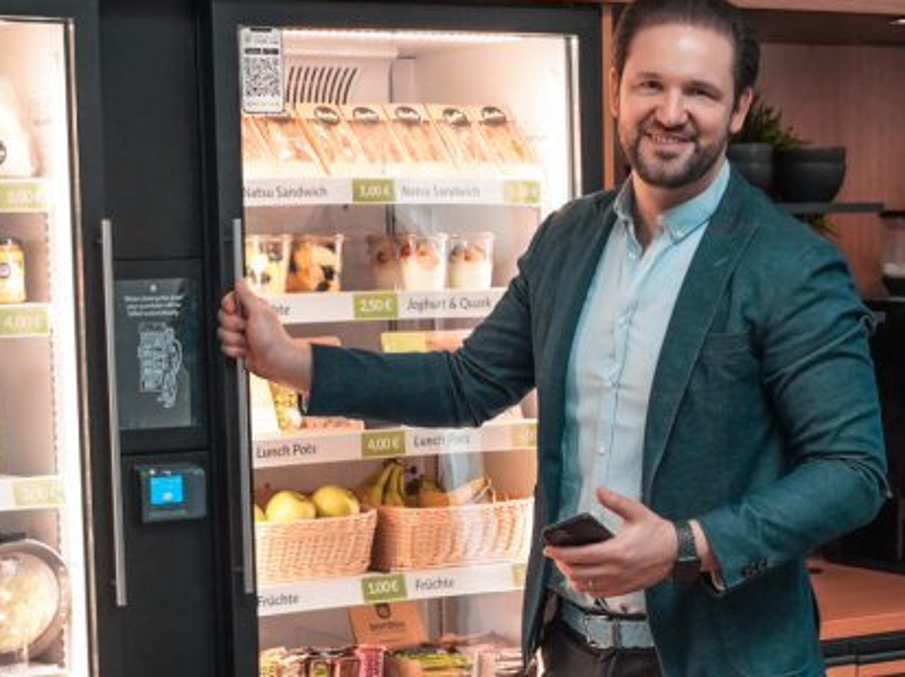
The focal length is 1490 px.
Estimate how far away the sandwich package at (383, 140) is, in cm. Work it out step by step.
Edge pixels: (358, 105), (400, 175)
True size ≈ 16.8 cm
Apparent size = √((400 - 358)² + (175 - 105)²) = 82 px
Depth = focal length × true size / apparent size = 1490 × 16.8 / 82 = 305.3 cm
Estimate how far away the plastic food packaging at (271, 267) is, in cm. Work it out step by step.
Edge pixels: (268, 234), (268, 294)
True size ≈ 11.8 cm
Apparent size = 294 - 234 = 60 px
Depth = focal length × true size / apparent size = 1490 × 11.8 / 60 = 293.0 cm
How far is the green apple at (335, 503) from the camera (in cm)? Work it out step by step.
Edge pixels: (311, 501), (358, 501)
True size ≈ 9.4 cm
Apparent size = 358 - 311 = 47 px
Depth = focal length × true size / apparent size = 1490 × 9.4 / 47 = 298.0 cm
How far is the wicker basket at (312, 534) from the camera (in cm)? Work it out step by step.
Edge pixels: (253, 534), (374, 534)
True size ≈ 23.6 cm
Apparent size = 374 - 253 = 121 px
Depth = focal length × true size / apparent size = 1490 × 23.6 / 121 = 290.6 cm
